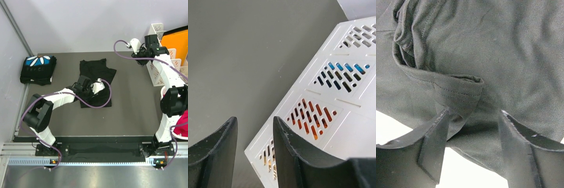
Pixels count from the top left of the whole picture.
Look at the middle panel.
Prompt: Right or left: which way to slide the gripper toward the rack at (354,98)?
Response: Confirmed: right.

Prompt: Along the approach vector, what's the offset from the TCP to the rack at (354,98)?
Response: Estimated 2.8 inches.

